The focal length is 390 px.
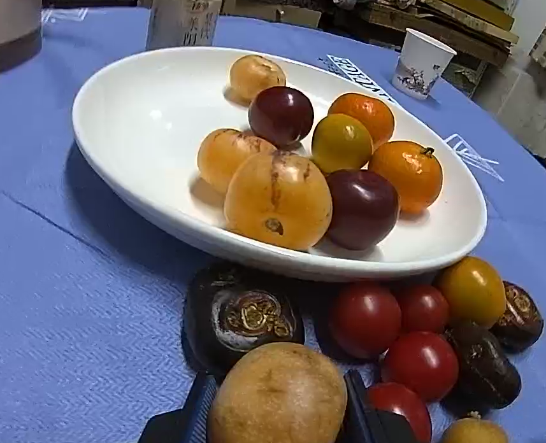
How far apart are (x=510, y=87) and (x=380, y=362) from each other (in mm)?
1797

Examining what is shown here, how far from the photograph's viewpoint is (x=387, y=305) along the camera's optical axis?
0.473 feet

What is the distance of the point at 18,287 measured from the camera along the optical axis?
137 millimetres

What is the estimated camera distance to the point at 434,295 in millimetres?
159

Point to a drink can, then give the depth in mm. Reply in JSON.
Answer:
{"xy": [185, 13], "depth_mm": 311}

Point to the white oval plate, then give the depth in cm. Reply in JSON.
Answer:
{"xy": [125, 105], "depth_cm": 23.1}

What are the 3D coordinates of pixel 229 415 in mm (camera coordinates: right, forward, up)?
(-11, 91, -50)

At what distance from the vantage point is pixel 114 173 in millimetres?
143

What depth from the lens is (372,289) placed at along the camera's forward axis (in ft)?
0.478

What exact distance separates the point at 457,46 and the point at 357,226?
155.0 cm

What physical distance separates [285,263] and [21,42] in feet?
1.218

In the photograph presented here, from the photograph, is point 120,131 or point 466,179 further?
point 466,179

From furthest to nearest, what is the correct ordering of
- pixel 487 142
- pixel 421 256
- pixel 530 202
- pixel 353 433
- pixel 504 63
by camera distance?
pixel 504 63 > pixel 487 142 > pixel 530 202 > pixel 421 256 > pixel 353 433

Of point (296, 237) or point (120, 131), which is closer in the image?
point (296, 237)

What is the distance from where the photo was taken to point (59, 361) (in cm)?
11.9

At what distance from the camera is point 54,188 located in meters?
0.186

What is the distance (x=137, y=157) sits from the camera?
0.206 metres

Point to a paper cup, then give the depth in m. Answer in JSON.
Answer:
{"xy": [424, 63], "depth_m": 0.453}

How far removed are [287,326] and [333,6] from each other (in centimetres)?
144.5

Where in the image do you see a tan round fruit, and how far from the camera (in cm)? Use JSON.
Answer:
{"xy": [278, 417], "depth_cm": 8.8}

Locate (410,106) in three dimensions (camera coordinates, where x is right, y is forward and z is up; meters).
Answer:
(0.164, 0.443, 0.144)
